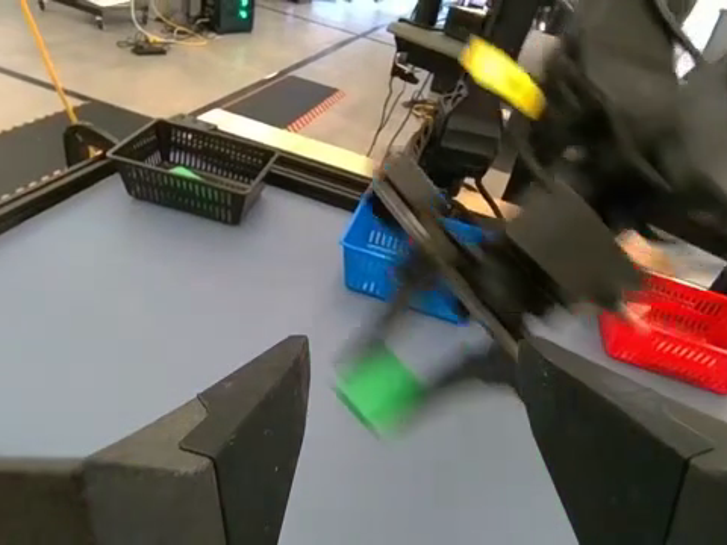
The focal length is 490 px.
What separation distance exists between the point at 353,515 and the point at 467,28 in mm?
892

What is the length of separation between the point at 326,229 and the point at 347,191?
3.09 inches

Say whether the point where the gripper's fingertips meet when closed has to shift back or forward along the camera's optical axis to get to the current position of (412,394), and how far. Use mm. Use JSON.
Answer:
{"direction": "forward", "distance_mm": 159}

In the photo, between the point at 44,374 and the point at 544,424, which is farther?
the point at 44,374

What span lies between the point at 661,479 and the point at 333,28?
5962 millimetres

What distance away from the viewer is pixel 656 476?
0.061 metres

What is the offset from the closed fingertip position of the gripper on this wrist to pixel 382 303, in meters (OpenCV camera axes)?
(0.009, 0.011, 0.381)

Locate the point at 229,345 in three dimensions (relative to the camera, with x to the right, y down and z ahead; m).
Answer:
(-0.111, 0.061, 0.405)

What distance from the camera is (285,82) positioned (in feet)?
12.277

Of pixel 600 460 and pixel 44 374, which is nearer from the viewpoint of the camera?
pixel 600 460

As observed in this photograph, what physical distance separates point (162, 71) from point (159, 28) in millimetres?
1100

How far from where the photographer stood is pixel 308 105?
135.82 inches

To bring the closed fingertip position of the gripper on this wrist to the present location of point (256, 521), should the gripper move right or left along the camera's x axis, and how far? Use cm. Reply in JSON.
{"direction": "left", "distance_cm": 2.7}

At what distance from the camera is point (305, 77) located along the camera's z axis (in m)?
3.917

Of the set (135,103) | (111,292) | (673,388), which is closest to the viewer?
(111,292)

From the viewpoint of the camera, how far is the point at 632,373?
0.487m

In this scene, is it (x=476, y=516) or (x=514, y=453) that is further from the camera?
(x=514, y=453)

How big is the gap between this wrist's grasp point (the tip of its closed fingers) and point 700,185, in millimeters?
173

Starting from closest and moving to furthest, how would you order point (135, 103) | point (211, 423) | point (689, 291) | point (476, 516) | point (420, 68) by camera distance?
point (211, 423) < point (476, 516) < point (689, 291) < point (420, 68) < point (135, 103)

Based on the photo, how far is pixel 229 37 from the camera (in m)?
4.399

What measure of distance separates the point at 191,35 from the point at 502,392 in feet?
15.276

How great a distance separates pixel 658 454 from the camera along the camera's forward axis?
0.199 ft

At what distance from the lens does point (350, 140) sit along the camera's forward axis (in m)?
3.081

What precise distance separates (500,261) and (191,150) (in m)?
0.477

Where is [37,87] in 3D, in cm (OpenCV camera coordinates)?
(-185.5, -105.5, 277.3)

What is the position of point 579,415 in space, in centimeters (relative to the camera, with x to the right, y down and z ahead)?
(3.5, 2.3, 7.8)

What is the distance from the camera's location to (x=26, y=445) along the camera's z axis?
0.993ft
